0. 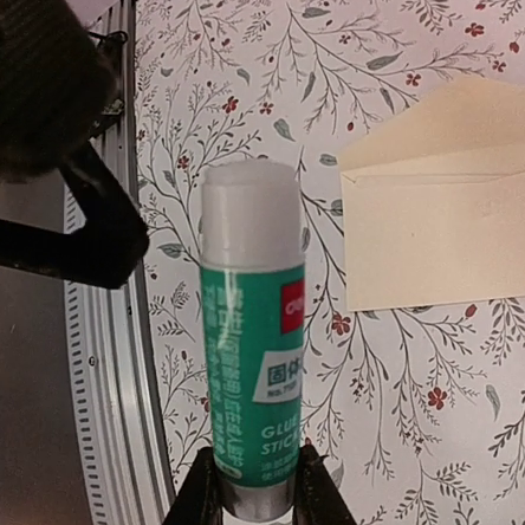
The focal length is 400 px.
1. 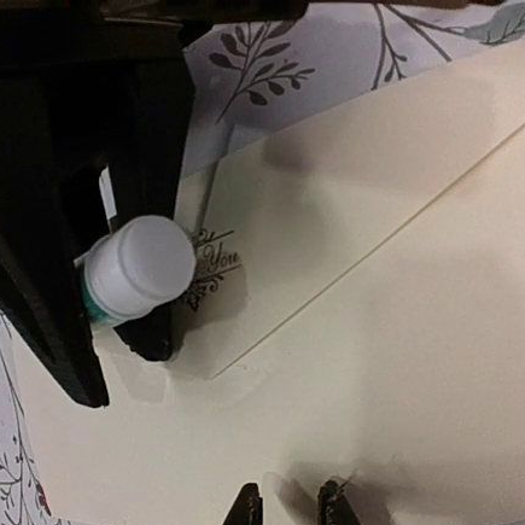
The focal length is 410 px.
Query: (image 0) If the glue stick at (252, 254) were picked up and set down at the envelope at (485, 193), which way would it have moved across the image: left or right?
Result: Right
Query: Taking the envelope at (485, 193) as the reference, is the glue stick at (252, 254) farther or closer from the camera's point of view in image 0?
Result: Closer
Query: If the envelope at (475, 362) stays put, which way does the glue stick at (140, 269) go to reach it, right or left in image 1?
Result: Right
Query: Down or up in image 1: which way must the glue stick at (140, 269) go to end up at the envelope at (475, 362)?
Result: Down
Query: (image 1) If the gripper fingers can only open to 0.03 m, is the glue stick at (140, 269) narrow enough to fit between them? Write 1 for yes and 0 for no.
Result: 1
